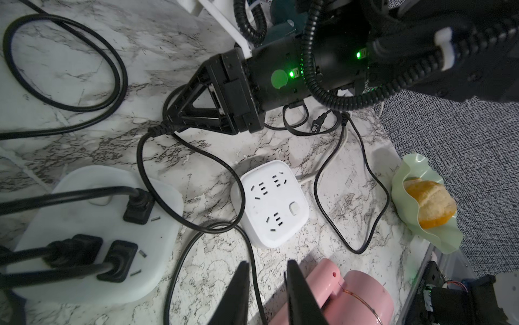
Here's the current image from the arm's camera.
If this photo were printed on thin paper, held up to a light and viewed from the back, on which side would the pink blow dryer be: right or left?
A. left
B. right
A

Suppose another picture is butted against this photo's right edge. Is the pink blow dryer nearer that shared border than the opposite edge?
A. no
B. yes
B

